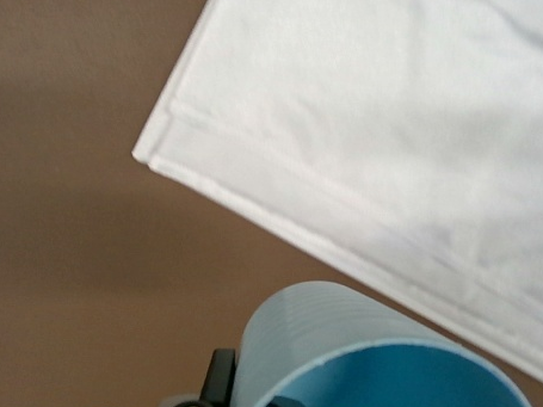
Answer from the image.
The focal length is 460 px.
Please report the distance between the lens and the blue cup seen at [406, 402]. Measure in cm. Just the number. 17.2
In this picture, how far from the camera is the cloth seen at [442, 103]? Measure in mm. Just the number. 297
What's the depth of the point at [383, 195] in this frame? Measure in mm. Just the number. 312
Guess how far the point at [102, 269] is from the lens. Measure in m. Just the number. 0.331
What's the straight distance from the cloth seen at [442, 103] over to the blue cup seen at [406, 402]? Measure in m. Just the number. 0.196
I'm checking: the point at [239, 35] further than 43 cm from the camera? No.
